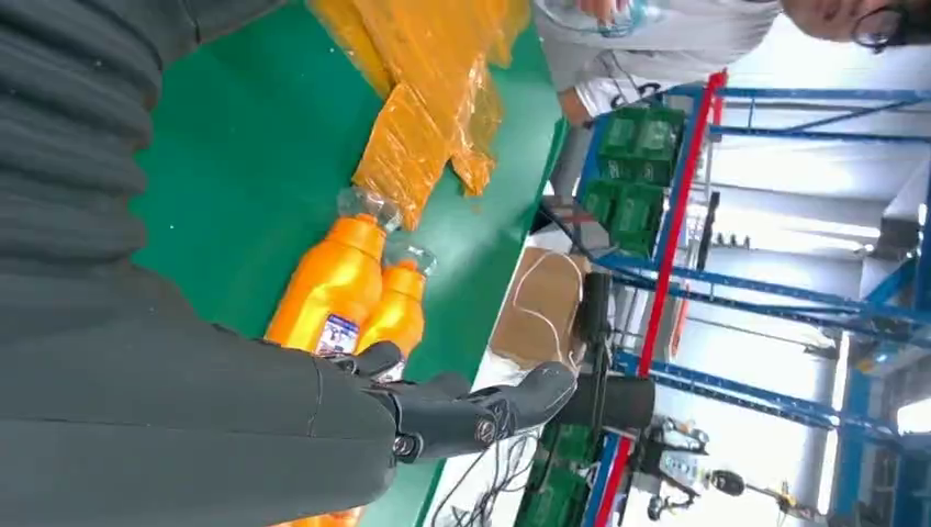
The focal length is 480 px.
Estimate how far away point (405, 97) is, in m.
0.508
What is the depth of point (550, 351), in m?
0.821
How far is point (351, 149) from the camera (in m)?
0.468
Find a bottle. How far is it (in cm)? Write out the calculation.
Position in the image: (327, 302)
Edges: (303, 257), (381, 295)
Size in pixels = sqrt((381 - 303)^2 + (295 - 257)^2) = 87 px
Physical size ≈ 7.7 cm
Depth = focal length * physical size / size in pixels = 480 * 7.7 / 87 = 42.5 cm
